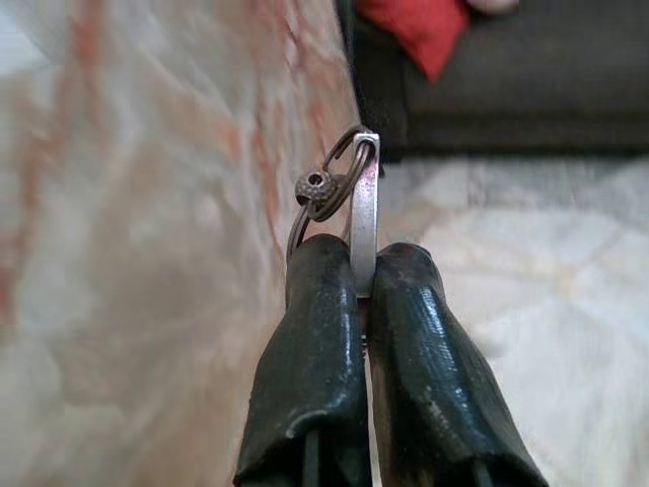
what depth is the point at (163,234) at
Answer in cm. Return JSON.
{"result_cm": 24.2}
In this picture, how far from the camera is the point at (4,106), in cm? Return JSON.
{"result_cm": 16.1}
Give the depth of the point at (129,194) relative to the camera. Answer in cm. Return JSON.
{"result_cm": 21.8}
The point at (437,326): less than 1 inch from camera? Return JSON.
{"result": false}
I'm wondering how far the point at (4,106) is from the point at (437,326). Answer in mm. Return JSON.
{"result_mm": 185}
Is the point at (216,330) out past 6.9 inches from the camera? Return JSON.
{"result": true}
